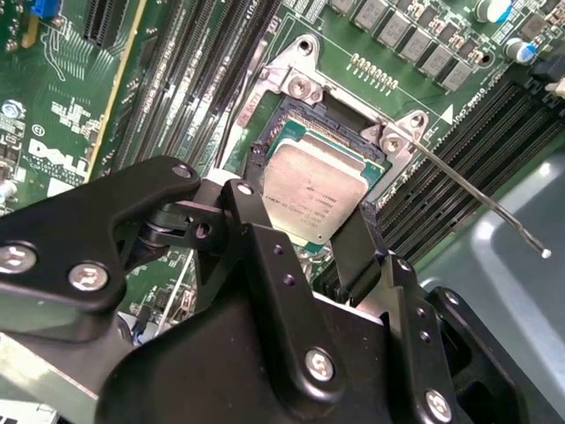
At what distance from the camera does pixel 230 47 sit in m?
0.131

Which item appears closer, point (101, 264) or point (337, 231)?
point (101, 264)

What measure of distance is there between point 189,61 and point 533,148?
149 millimetres

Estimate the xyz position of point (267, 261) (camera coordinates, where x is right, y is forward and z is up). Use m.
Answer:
(-0.003, 0.081, -0.012)

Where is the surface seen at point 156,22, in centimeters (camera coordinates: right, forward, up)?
(-4.2, 11.6, 6.2)

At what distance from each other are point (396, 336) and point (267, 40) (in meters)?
0.110

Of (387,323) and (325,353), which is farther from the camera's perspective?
(387,323)

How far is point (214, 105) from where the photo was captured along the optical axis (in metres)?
0.144

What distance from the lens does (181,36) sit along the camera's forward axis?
0.129 meters

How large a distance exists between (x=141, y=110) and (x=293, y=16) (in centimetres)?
7.1

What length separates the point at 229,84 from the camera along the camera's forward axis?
0.139 meters

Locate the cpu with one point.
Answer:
(312, 184)

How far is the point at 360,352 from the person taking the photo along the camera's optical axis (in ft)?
0.264

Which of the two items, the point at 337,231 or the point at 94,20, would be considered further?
the point at 337,231

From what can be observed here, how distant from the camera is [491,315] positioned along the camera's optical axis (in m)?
0.150

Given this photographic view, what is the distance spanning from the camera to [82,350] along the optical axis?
5.9 cm

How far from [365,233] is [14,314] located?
11.4cm

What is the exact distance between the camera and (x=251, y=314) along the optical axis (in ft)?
0.244
